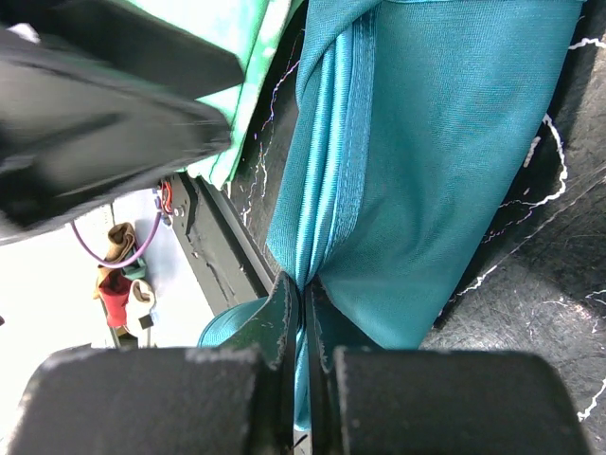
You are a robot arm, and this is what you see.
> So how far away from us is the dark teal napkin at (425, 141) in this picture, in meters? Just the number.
0.132
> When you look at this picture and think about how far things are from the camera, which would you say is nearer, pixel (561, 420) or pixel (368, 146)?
pixel (561, 420)
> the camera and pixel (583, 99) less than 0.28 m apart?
yes
